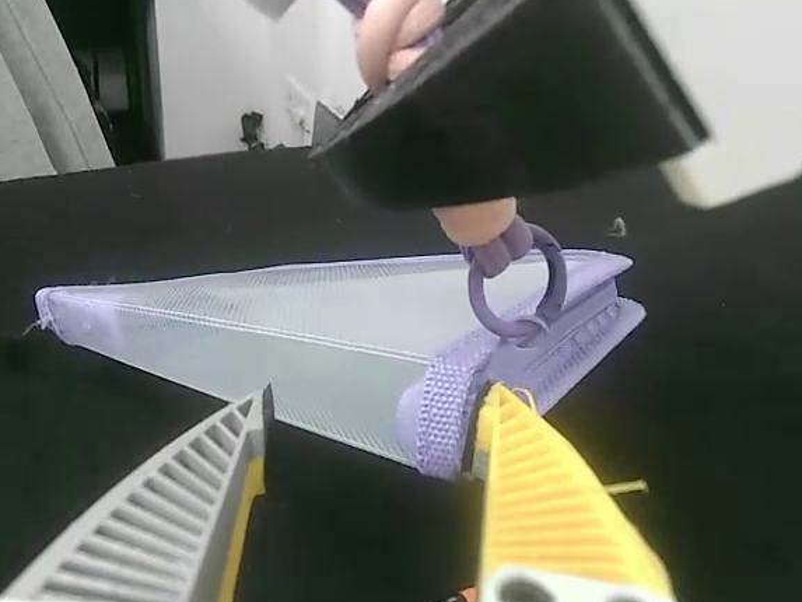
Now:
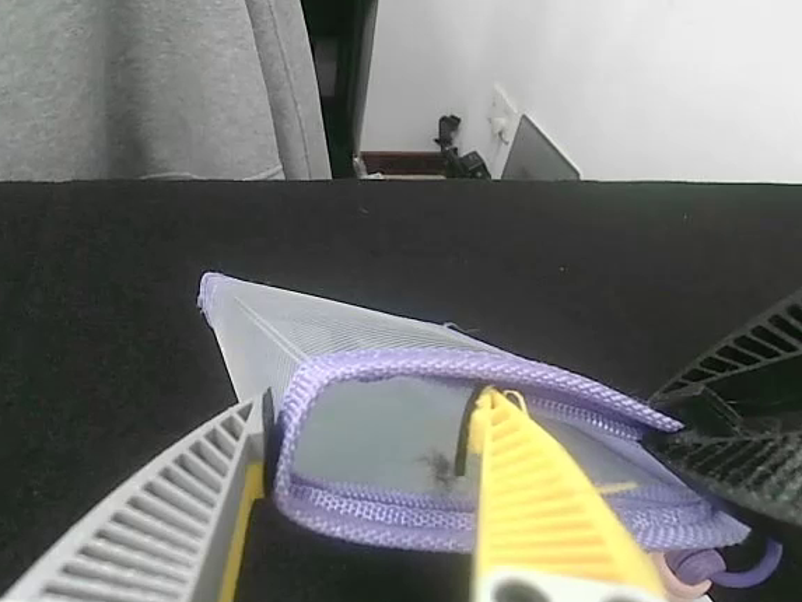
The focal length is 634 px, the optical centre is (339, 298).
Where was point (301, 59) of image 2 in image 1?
[58, 59]
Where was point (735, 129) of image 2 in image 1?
hidden
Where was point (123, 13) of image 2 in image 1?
out of view
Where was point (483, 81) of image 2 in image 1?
[275, 75]
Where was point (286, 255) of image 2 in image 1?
[46, 251]
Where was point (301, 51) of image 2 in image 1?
[56, 50]
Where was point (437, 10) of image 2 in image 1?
[216, 10]
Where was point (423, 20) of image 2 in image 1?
[204, 21]
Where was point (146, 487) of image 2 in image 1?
on the gripper
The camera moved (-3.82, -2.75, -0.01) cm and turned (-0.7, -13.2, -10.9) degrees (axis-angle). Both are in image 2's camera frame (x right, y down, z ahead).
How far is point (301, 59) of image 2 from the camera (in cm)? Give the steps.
Match in image 1: (58, 59)
Lens distortion: small
With the camera's turn undone = (58, 59) rotated by (0.7, 13.2, 10.9) degrees = (264, 33)
Parallax in x = 264 - 301 = -37 px
Pixels from centre = 264 - 339 = -75 px
Depth = (focal length * move right - pixels from centre * move ahead) / parallax = (634 * (-3.82) - (-75) * (-0.01)) / (-37) = (-2421.88 - 0.75) / (-37) = -2422.63 / (-37) = 65.5 cm
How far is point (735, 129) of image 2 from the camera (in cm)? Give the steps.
Match in image 1: hidden, so can't triangulate
Depth ≈ 82.7 cm
